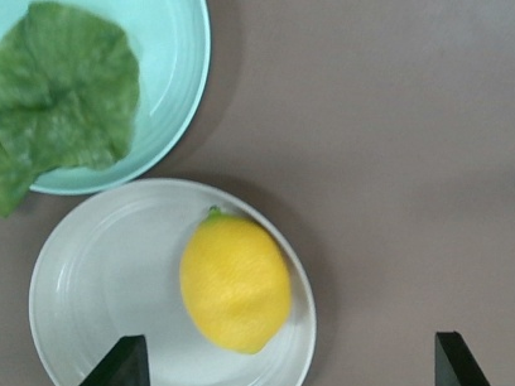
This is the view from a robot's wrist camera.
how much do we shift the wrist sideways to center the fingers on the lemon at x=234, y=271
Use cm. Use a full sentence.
The lateral offset of the lemon at x=234, y=271 from the gripper fingertips is 4.1 centimeters left.

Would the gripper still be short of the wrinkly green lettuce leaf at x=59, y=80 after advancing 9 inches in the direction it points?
nope

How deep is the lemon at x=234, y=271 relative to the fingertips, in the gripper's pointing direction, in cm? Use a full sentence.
The approach depth from the fingertips to the lemon at x=234, y=271 is about 11.7 centimeters.

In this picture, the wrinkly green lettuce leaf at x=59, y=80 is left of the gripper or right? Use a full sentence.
The wrinkly green lettuce leaf at x=59, y=80 lies to the gripper's left.

